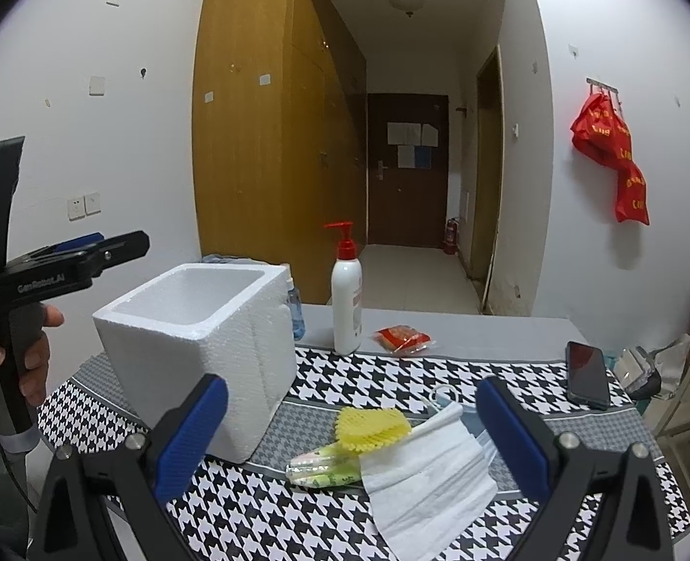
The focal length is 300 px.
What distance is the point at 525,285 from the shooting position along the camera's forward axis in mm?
1373

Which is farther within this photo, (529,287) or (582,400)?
(529,287)

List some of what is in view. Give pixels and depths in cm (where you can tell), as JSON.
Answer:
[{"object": "dark phone", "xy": [588, 373], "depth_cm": 33.5}, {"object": "small blue bottle", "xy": [295, 315]}, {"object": "yellow foam net", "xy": [370, 427]}, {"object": "white tissue", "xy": [429, 486], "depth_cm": 20.6}, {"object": "white pump bottle", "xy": [347, 295], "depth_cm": 42.4}, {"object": "red snack packet", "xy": [402, 339], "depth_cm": 45.3}]

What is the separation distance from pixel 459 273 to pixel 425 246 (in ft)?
3.288

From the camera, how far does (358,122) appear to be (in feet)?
9.976

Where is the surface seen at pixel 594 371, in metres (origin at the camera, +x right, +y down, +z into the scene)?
(0.394, 0.141, 0.334)

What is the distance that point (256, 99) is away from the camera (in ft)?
4.214

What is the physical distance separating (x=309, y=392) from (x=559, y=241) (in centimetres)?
129.3

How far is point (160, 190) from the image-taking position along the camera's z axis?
4.180 ft

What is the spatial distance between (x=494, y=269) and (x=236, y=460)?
2.103 m

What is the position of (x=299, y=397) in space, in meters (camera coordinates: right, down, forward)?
(-0.060, 0.152, 0.366)

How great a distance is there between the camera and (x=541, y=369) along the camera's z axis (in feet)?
1.259

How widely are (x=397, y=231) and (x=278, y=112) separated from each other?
9.258ft

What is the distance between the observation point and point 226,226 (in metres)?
1.582

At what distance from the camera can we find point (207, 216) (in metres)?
1.588

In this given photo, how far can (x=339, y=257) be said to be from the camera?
16.84 inches

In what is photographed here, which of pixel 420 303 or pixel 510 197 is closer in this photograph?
pixel 510 197

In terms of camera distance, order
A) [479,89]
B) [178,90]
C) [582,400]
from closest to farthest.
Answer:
1. [582,400]
2. [178,90]
3. [479,89]
